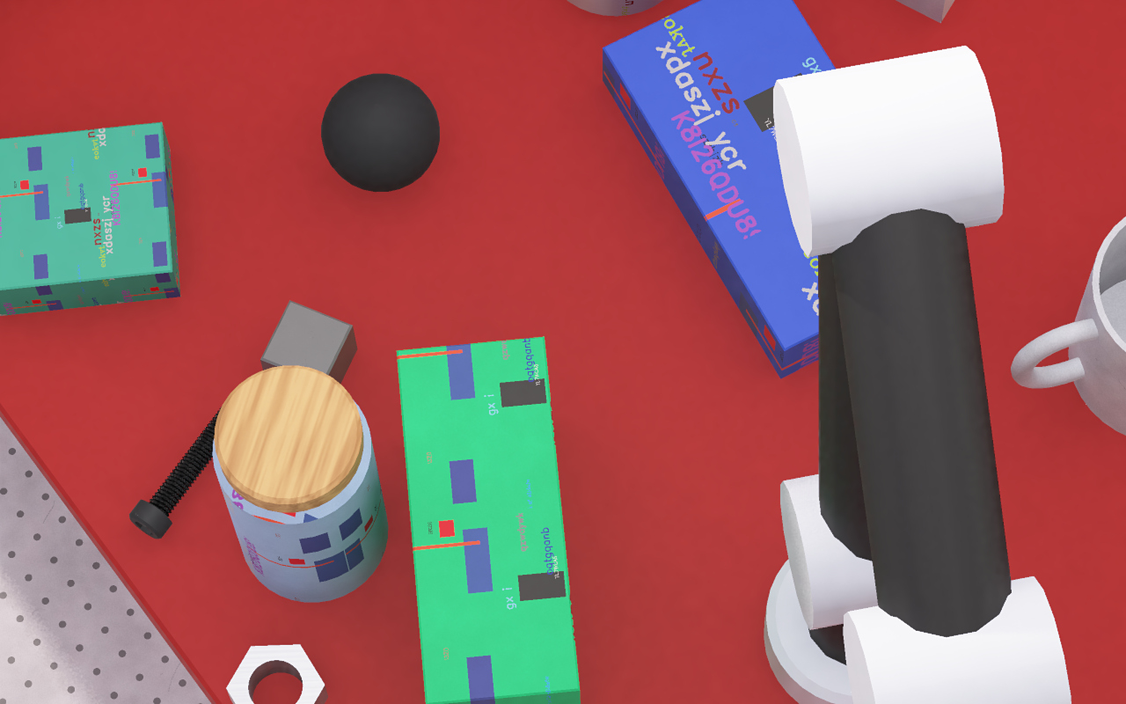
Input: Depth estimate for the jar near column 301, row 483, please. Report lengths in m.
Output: around 1.41 m
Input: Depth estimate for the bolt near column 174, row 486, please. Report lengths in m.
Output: around 1.55 m
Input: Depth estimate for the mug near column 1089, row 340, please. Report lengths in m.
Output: around 1.50 m
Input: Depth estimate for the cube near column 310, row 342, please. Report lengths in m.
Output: around 1.55 m
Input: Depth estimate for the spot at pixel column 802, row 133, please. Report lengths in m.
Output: around 1.16 m
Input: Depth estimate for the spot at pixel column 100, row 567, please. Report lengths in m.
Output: around 2.40 m
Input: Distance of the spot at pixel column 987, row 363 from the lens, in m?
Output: around 1.58 m
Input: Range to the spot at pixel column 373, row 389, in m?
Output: around 1.58 m
